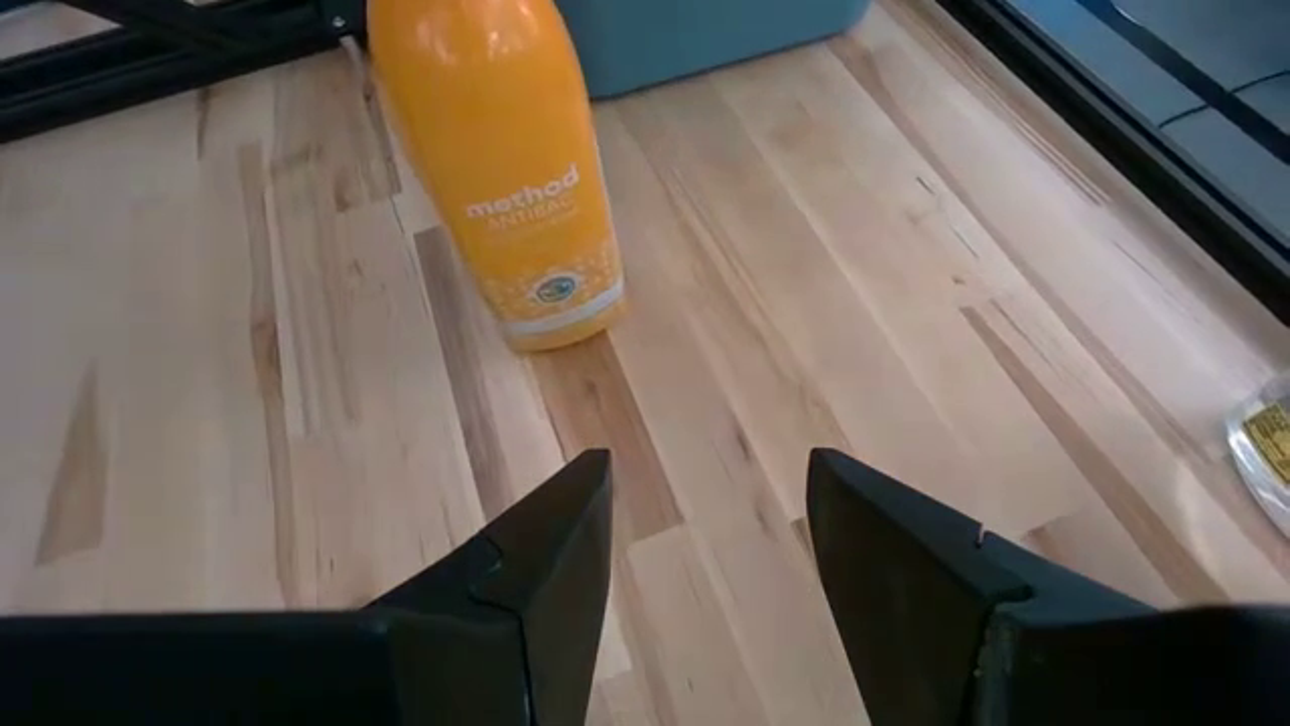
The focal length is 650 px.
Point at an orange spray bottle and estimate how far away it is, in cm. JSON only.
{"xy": [476, 61], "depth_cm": 21.7}
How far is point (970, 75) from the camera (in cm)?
44.1
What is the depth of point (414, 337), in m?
0.366
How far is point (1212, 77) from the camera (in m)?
1.642
